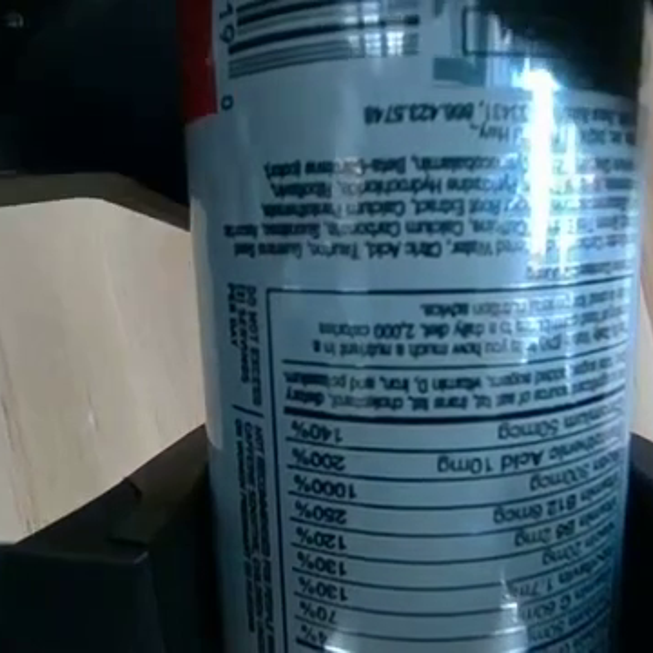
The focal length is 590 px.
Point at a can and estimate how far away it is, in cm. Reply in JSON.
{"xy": [414, 126], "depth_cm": 5.6}
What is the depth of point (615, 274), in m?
0.065
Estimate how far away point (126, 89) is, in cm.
9.9
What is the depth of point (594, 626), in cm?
6.8
